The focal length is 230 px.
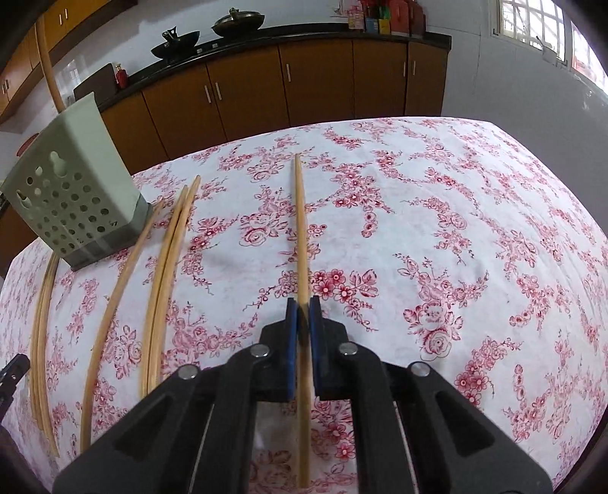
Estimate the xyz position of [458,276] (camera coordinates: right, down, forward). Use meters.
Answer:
(0.107, 0.020, 0.134)

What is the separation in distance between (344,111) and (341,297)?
1.445m

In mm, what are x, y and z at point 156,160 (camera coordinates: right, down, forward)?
(-897, -535, 1154)

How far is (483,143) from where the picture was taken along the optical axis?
262 millimetres

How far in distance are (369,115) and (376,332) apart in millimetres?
1554

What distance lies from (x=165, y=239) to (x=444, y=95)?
1937 millimetres

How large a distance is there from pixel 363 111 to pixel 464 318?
1.512 meters

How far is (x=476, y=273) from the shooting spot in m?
0.133

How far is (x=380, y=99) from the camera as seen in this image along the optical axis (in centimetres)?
122.3

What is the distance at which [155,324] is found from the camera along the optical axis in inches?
4.95

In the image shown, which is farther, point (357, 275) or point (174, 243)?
point (174, 243)

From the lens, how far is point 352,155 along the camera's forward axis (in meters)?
0.234

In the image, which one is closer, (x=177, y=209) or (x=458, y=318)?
(x=458, y=318)

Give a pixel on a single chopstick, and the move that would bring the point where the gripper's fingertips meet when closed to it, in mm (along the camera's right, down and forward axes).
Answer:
(300, 227), offset (-3, -51, 42)

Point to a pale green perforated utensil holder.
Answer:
(72, 193)

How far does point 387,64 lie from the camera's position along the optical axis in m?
1.029

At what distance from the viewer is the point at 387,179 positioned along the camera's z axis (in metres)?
0.203

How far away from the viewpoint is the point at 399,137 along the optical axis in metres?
0.261
